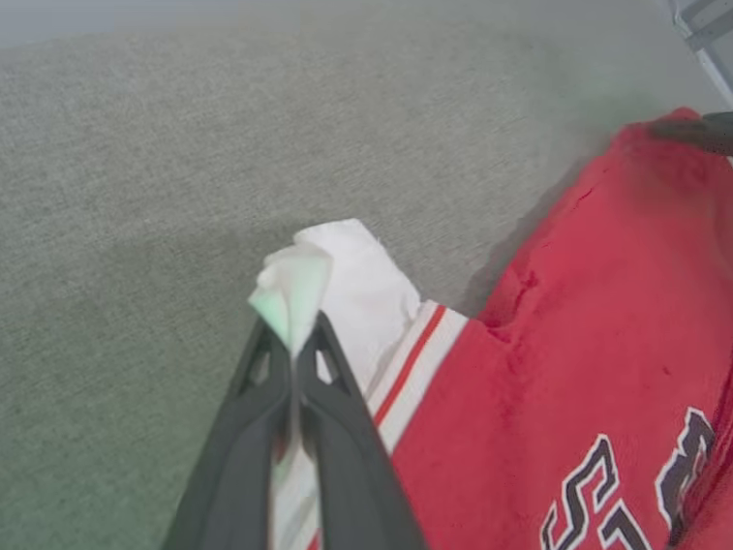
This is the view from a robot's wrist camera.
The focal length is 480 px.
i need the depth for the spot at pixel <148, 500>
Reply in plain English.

The camera is 15.1 cm from the spot at pixel <148, 500>.

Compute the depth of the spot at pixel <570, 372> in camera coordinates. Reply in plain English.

The depth is 24.0 cm.

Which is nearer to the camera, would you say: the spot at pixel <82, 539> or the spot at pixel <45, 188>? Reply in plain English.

The spot at pixel <82, 539> is closer.

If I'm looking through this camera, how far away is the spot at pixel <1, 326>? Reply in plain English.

It's 14.4 cm away.

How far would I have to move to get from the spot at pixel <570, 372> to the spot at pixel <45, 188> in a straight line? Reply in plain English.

I get 24.2 cm.

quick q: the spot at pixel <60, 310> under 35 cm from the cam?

yep

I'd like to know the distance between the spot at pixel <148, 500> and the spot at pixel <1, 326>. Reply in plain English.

Approximately 7.7 cm.

